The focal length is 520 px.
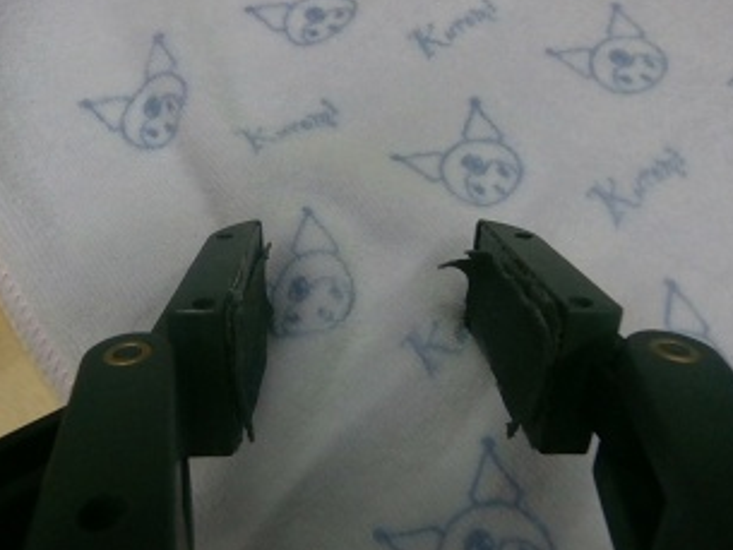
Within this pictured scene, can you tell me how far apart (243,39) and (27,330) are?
0.093m

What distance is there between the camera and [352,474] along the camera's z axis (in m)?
0.096

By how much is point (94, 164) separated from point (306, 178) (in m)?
0.050

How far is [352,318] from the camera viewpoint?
0.110 meters

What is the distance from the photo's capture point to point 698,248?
137 mm

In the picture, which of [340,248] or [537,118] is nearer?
[340,248]

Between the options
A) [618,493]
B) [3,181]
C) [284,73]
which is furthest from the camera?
[284,73]

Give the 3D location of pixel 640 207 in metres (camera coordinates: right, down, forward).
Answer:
(0.072, -0.018, 0.141)

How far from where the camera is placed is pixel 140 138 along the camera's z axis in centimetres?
12.4

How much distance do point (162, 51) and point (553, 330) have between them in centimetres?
12.1

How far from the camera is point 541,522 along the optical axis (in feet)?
0.318

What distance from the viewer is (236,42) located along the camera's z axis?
0.142m

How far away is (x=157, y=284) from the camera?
0.107 metres

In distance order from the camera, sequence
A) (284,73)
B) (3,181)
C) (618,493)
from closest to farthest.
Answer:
(618,493) → (3,181) → (284,73)

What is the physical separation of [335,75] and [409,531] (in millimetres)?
113

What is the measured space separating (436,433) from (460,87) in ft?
0.321

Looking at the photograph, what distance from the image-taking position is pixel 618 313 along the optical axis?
0.077m

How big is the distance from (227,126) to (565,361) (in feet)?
0.316

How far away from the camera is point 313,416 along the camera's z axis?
0.099m

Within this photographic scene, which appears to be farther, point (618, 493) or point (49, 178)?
point (49, 178)

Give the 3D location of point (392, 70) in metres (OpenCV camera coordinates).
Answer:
(0.007, -0.057, 0.147)

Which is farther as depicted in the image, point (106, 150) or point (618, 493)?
point (106, 150)

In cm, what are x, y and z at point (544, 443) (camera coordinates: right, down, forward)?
(2.8, 2.6, 8.3)
